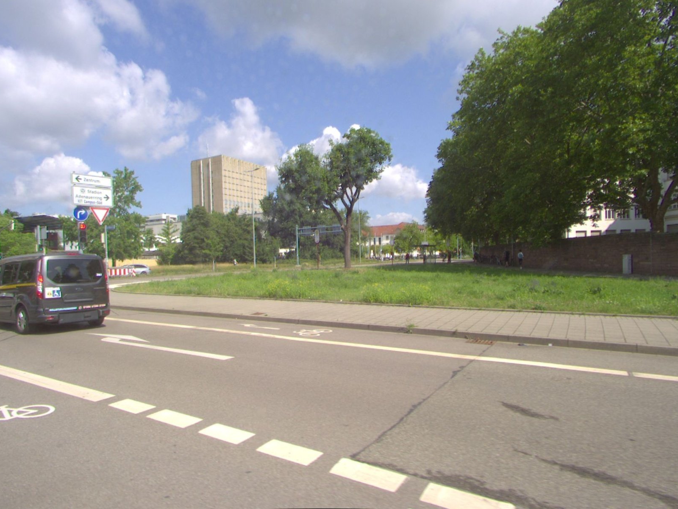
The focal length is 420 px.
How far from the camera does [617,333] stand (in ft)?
26.7

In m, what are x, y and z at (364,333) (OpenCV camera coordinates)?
(0.54, 1.67, 9.16)

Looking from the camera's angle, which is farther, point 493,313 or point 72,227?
point 72,227

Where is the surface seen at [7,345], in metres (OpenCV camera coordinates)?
(-6.43, 1.69, 7.78)

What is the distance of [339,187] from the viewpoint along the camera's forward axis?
106 feet

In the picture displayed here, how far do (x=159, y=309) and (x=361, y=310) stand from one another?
6.77m

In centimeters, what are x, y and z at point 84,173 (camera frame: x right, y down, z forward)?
(-1104, -337, 1764)

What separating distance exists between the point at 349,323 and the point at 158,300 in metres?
8.98

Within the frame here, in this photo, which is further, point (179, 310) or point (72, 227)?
point (72, 227)

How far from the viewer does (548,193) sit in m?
28.9

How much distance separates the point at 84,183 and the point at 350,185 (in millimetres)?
18036

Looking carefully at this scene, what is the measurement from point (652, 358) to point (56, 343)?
34.9 ft

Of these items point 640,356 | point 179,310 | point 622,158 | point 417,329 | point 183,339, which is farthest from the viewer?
point 622,158

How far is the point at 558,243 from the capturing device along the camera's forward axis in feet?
105

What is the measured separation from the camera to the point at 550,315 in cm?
1021

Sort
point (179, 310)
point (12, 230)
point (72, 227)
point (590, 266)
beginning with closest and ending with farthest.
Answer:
point (179, 310) < point (590, 266) < point (12, 230) < point (72, 227)

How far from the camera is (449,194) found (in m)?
45.3

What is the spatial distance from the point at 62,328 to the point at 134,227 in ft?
173

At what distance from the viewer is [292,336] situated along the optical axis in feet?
29.2

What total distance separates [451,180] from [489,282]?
805 inches

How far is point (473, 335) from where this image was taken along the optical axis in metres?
8.53

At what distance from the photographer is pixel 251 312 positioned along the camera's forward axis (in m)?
12.0

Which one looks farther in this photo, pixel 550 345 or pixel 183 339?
pixel 183 339
